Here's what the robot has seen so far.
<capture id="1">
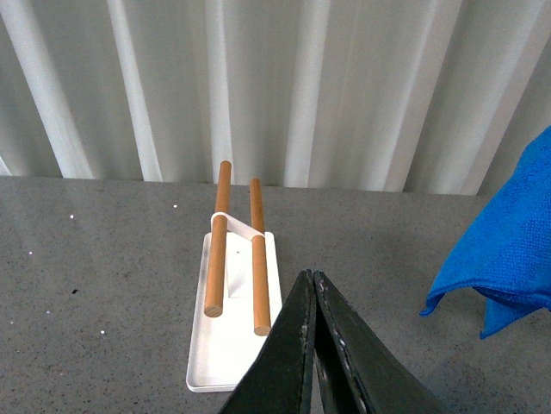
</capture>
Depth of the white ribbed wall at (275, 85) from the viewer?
0.600 metres
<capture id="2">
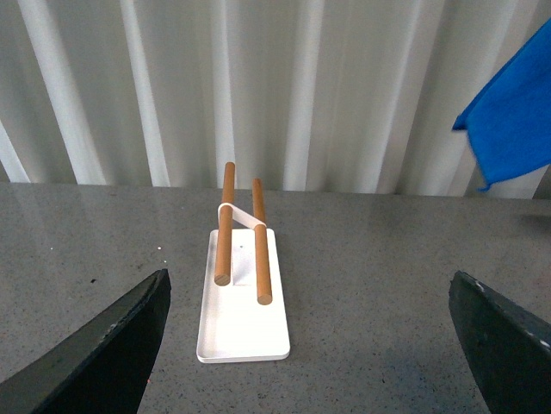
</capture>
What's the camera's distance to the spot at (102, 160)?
0.707 metres
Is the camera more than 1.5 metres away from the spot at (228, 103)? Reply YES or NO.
NO
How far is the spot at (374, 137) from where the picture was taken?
0.686 metres
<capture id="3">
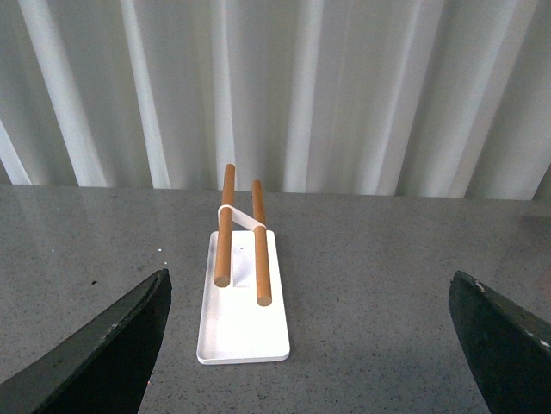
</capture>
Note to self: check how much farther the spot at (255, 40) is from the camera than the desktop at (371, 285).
0.086 metres
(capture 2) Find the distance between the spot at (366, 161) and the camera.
0.722 metres
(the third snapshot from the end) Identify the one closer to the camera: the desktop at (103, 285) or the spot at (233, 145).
the desktop at (103, 285)
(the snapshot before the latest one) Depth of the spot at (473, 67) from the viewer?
0.607 metres
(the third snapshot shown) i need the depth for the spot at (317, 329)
0.428 metres
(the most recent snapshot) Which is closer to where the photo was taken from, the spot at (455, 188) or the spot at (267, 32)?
the spot at (267, 32)
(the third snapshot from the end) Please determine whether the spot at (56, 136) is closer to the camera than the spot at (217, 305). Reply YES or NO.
NO
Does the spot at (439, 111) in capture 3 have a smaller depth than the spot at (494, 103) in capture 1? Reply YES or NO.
NO
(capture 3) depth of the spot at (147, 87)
0.607 metres
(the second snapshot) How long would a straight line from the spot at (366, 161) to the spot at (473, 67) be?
0.250 metres
